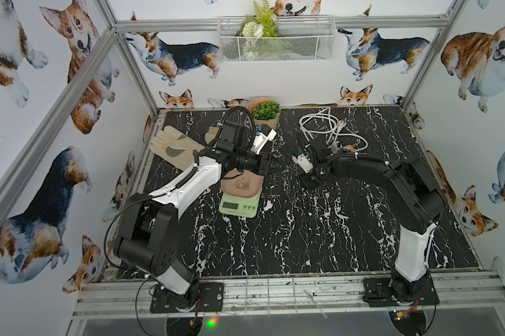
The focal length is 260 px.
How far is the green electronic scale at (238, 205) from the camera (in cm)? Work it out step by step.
Actual size ~ 13.8 cm
Opposite edges: (218, 204), (258, 206)
Size in pixels = sqrt((258 - 218)**2 + (206 - 204)**2) = 40 px
Depth = focal length * actual size / size in pixels = 260 * 13.8 / 40 = 89.7 cm
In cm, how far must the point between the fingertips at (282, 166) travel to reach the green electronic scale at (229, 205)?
25.5
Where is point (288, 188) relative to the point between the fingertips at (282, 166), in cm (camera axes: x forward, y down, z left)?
15.3, 10.4, -2.9
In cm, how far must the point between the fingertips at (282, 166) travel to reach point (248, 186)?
19.2
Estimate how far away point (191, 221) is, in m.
0.911
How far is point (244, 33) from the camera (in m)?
0.870
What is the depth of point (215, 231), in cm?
87.8
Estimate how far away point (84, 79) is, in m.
0.767
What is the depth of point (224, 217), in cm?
90.9
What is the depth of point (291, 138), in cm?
113.4
